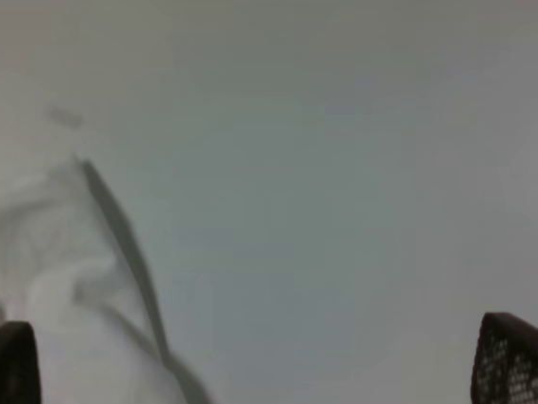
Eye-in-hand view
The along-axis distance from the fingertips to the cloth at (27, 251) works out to 278 millimeters.
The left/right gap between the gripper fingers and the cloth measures 151 millimeters to the left.
